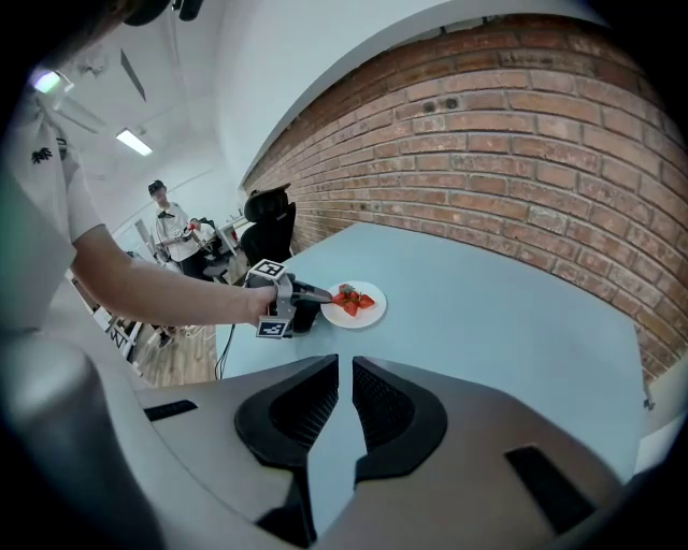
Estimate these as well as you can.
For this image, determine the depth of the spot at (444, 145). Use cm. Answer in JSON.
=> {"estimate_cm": 36.1}
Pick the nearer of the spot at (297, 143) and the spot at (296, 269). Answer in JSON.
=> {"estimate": "spot at (296, 269)"}
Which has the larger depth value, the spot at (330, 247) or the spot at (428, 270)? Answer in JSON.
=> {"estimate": "spot at (330, 247)"}
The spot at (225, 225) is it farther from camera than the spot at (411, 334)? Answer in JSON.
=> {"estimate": true}
